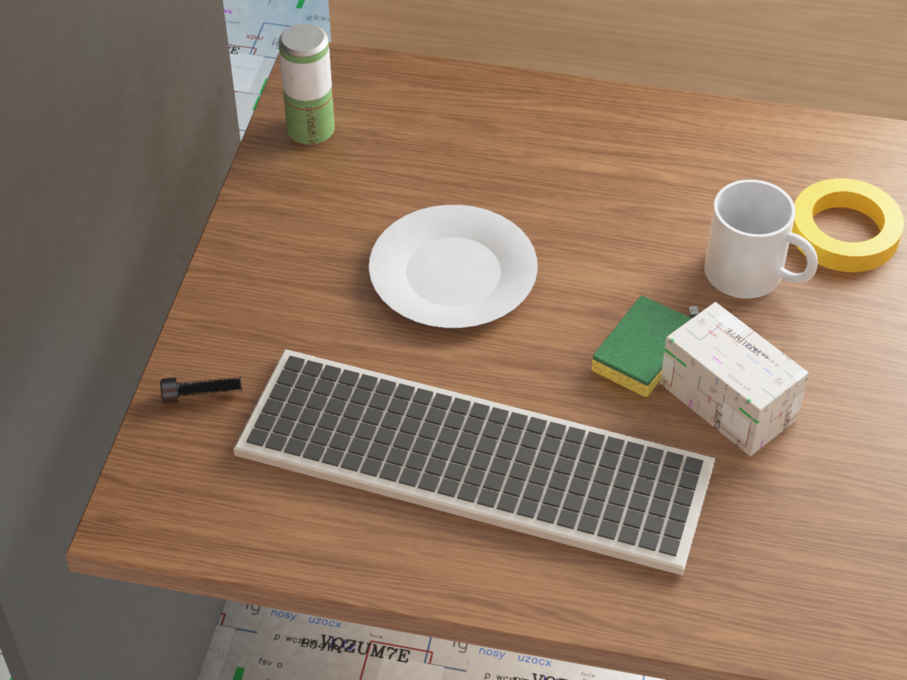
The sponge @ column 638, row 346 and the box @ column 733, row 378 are 0.12 m apart.
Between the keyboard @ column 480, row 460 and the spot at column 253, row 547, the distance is 0.22 m.
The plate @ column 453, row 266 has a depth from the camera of 1.79 m.
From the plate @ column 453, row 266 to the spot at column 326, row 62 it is 0.26 m.
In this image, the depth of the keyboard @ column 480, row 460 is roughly 1.61 m.
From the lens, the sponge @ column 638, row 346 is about 1.69 m away.
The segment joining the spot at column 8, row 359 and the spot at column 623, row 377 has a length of 0.58 m.
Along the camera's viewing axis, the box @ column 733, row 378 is 1.60 m out.
